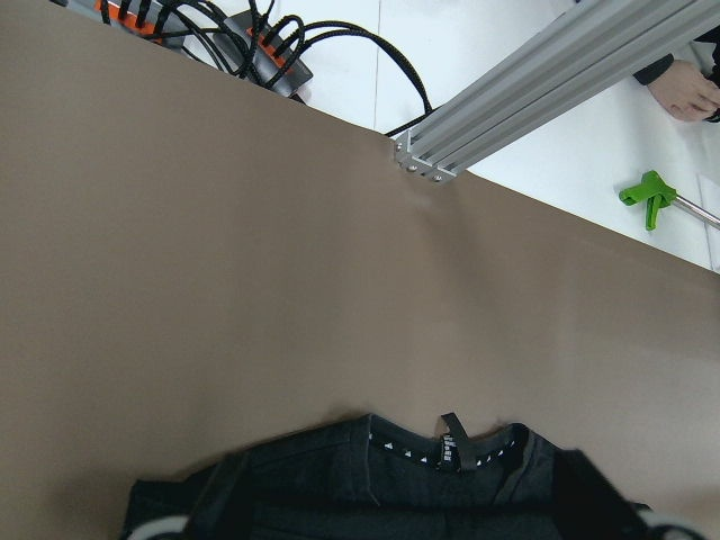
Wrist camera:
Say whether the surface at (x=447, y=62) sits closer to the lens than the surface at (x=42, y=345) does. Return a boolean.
false
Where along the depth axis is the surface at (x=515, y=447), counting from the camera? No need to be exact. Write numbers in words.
fifty-three centimetres
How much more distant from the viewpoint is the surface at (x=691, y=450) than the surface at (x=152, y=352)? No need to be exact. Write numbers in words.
thirty-five centimetres
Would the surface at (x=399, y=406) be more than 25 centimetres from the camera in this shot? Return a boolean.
true
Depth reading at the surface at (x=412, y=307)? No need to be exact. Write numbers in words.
fifty centimetres
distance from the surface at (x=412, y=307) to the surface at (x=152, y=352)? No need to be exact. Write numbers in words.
twenty-four centimetres
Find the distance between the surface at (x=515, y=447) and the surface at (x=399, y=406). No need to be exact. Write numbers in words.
fifteen centimetres
